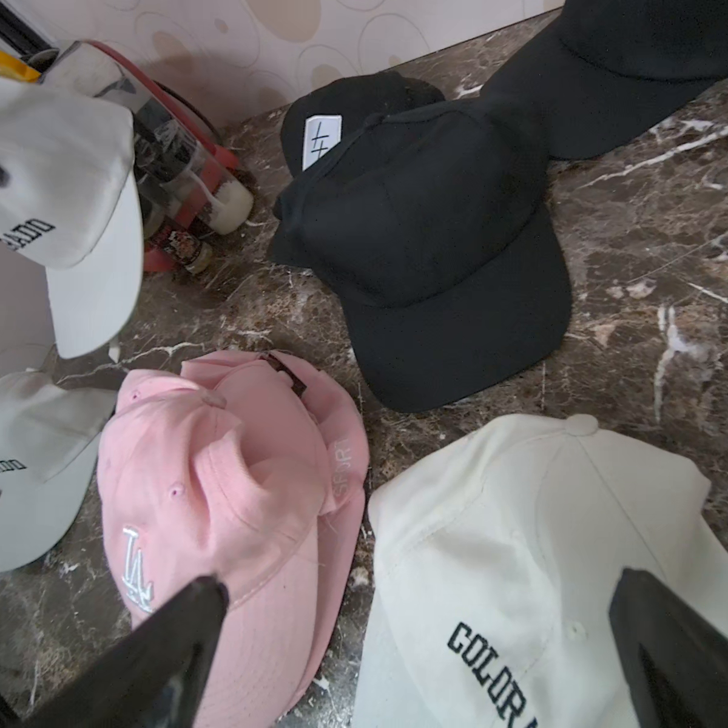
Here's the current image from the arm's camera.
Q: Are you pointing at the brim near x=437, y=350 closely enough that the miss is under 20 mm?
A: No
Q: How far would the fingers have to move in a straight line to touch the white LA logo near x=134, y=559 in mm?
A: 197 mm
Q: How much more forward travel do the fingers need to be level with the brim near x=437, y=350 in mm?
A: 199 mm
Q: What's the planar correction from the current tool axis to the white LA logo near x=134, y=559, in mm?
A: 152 mm left and 94 mm down
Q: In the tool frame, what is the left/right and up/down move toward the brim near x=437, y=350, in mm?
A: 9 mm right and 34 mm down
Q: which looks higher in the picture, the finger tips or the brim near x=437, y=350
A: The brim near x=437, y=350
